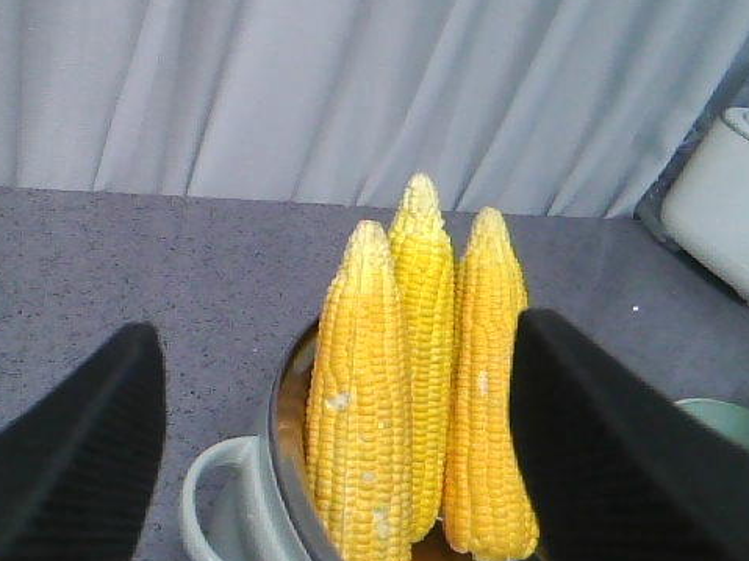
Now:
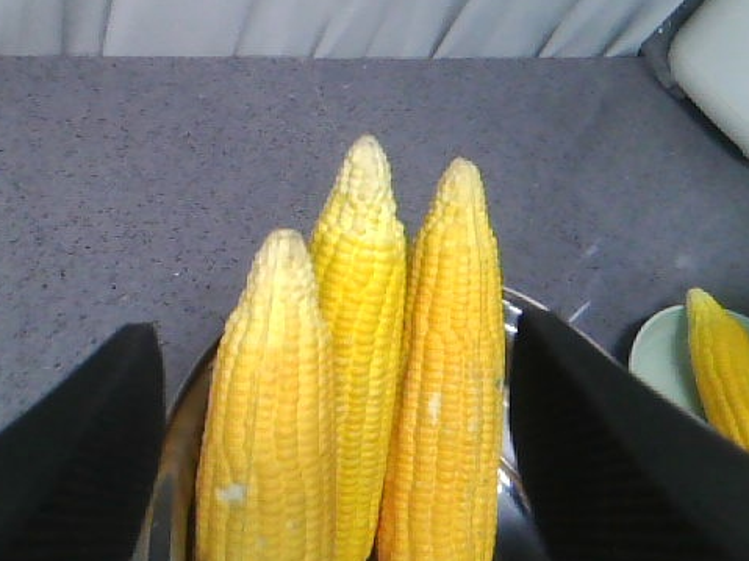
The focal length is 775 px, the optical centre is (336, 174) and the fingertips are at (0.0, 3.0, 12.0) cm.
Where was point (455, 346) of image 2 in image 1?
[495, 334]
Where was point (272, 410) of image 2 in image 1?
[366, 336]
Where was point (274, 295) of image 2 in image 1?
[364, 260]
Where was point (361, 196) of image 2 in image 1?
[419, 209]
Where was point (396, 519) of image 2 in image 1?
[458, 480]
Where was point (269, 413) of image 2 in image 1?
[364, 339]
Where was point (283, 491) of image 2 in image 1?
[376, 397]
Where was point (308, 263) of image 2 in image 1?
[386, 244]
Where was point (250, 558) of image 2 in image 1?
[353, 450]
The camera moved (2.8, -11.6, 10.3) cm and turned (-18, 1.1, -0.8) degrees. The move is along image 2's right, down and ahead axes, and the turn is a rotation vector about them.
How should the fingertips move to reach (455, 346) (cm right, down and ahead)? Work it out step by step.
In image 1: (495, 334)
Lens distortion: small
Corrected for the turn = (495, 334) rotated by (18, -1.1, 0.8) degrees = (477, 90)
Disparity in y = 90 - 346 = -256 px
Pixels from centre = 90 - 174 = -84 px
Depth = (focal length · move down - pixels from centre · move ahead) / disparity = (775 · (-11.6) - (-84) · 10.3) / (-256) = (-8990 - (-865.2)) / (-256) = -8124.8 / (-256) = 31.7 cm
Right of the camera = (x - centre x) · depth / focal length = (455 - 336) · 31.7 / 775 = 4.9 cm
Down from the camera = (y - centre y) · depth / focal length = (346 - 174) · 31.7 / 775 = 7.0 cm
Offset = (right, down, depth) - fingertips = (4.9, 7.0, 31.7) - (0.0, 3.0, 12.0) = (4.9, 4.0, 19.7) cm
Would the fingertips close on that exact spot? no
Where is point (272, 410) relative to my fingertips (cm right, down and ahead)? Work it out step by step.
In image 1: (366, 336)
Lens distortion: small
Corrected for the turn = (366, 336) rotated by (18, -1.1, 0.8) degrees = (350, 90)
Disparity in y = 90 - 410 = -320 px
Pixels from centre = 90 - 174 = -84 px
Depth = (focal length · move down - pixels from centre · move ahead) / disparity = (775 · (-11.6) - (-84) · 10.3) / (-320) = (-8990 - (-865.2)) / (-320) = -8124.8 / (-320) = 25.4 cm
Right of the camera = (x - centre x) · depth / focal length = (272 - 336) · 25.4 / 775 = -2.1 cm
Down from the camera = (y - centre y) · depth / focal length = (410 - 174) · 25.4 / 775 = 7.7 cm
Offset = (right, down, depth) - fingertips = (-2.1, 7.7, 25.4) - (0.0, 3.0, 12.0) = (-2.1, 4.7, 13.4) cm
Would the fingertips close on that exact spot? no
